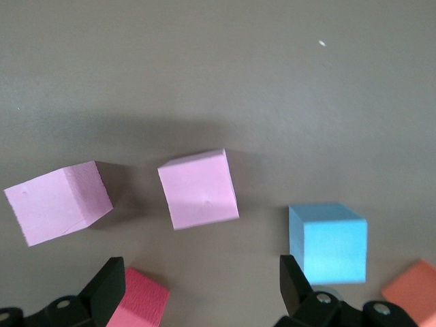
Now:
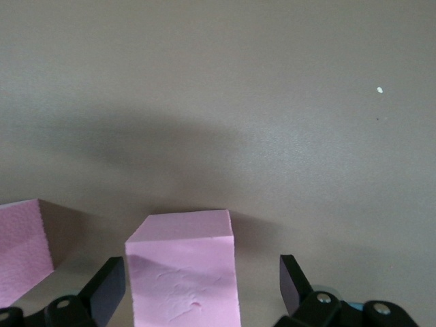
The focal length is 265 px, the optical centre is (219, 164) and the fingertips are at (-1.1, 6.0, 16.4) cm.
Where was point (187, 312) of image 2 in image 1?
[202, 208]
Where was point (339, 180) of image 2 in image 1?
[302, 116]
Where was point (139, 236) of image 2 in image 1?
[166, 165]
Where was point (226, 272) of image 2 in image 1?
[224, 178]
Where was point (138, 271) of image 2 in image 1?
[169, 185]
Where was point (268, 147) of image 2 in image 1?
[246, 98]
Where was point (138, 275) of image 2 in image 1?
[169, 188]
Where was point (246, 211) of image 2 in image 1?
[237, 148]
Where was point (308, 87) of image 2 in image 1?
[268, 50]
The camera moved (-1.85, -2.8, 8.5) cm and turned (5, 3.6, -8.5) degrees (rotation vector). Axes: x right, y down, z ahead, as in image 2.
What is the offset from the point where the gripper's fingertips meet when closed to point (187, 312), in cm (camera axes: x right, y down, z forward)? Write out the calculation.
Match in image 1: (202, 208)
Lens distortion: small
Without the rotation = (202, 208) rotated by (-5, -3.6, 8.5) degrees = (177, 228)
Shift in y = 228 - 312 = -84 px
Pixels from centre = 228 - 164 = 64 px
Depth = (focal length * move down - pixels from centre * move ahead) / shift = (265 * (-2.8) - 64 * 8.5) / (-84) = (-742 - 544) / (-84) = -1286 / (-84) = 15.3 cm
Right of the camera = (x - centre x) * depth / focal length = (187 - 219) * 15.3 / 265 = -1.8 cm
Down from the camera = (y - centre y) * depth / focal length = (312 - 164) * 15.3 / 265 = 8.5 cm
From the fingertips = (right, down, depth) - fingertips = (-1.8, 8.5, 15.3) - (-1.1, 6.0, 16.4) = (-0.7, 2.5, -1.1) cm
Between the fingers? no
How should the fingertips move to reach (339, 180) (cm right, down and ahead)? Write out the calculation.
Match in image 1: (302, 116)
Lens distortion: small
Without the rotation = (302, 116) rotated by (-5, -3.6, 8.5) degrees = (288, 151)
Shift in x = 288 - 339 = -51 px
Pixels from centre = 288 - 219 = 69 px
Depth = (focal length * move right - pixels from centre * move ahead) / shift = (265 * (-1.85) - 69 * 8.5) / (-51) = (-490.25 - 586.5) / (-51) = -1076.75 / (-51) = 21.1 cm
Right of the camera = (x - centre x) * depth / focal length = (339 - 219) * 21.1 / 265 = 9.6 cm
Down from the camera = (y - centre y) * depth / focal length = (180 - 164) * 21.1 / 265 = 1.3 cm
From the fingertips = (right, down, depth) - fingertips = (9.6, 1.3, 21.1) - (-1.1, 6.0, 16.4) = (10.7, -4.7, 4.7) cm
Between the fingers? no
